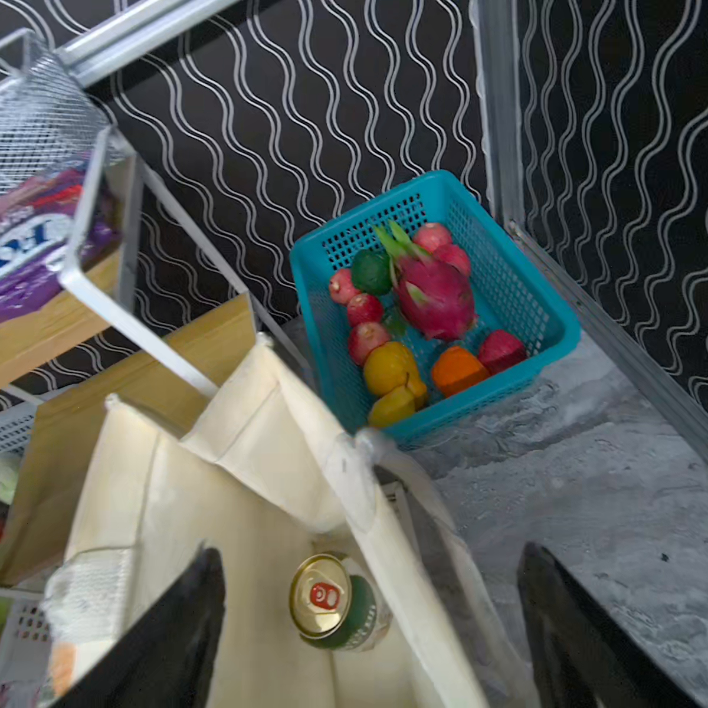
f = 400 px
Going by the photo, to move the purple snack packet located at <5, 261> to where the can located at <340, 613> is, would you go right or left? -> right
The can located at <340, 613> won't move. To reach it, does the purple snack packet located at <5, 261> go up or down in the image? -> down
